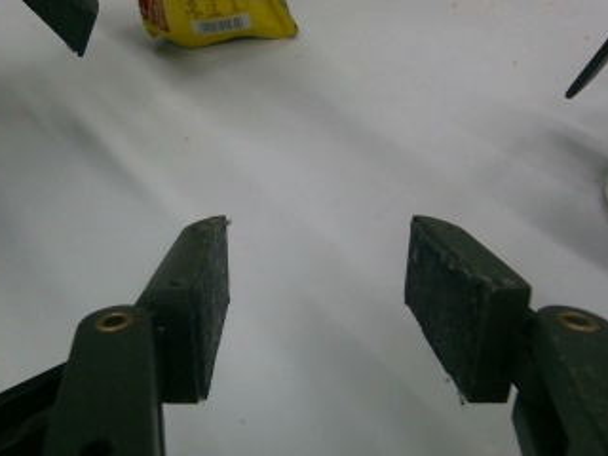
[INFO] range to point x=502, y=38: 23.8cm.
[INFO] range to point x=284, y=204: 18.8cm.
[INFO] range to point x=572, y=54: 22.6cm.
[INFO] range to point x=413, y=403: 13.8cm.
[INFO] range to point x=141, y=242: 18.3cm.
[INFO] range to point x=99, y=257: 18.0cm.
